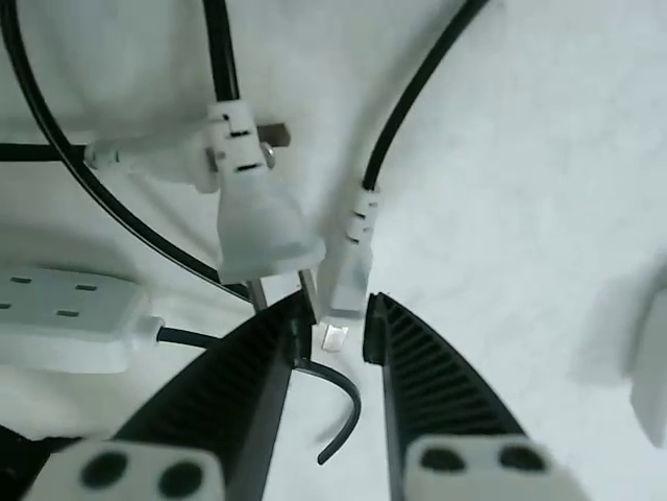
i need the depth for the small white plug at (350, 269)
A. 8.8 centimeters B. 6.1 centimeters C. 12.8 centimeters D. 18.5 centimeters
C.
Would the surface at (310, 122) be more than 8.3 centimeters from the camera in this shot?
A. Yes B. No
A.
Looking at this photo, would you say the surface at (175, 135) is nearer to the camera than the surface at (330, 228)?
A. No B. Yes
B.
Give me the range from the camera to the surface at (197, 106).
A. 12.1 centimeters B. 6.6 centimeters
A.
